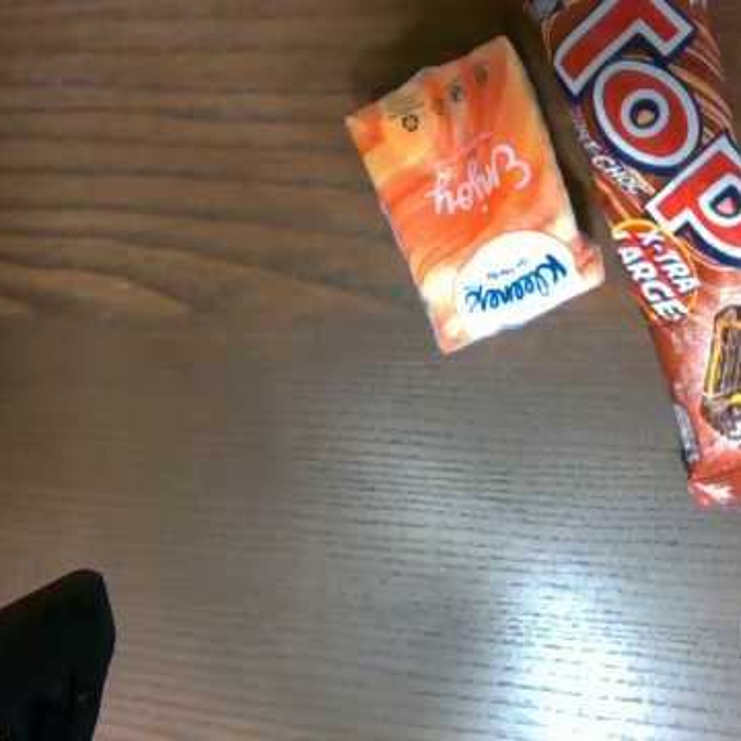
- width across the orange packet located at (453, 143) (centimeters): 4.8
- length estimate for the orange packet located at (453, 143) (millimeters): 74
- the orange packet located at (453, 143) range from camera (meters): 0.183
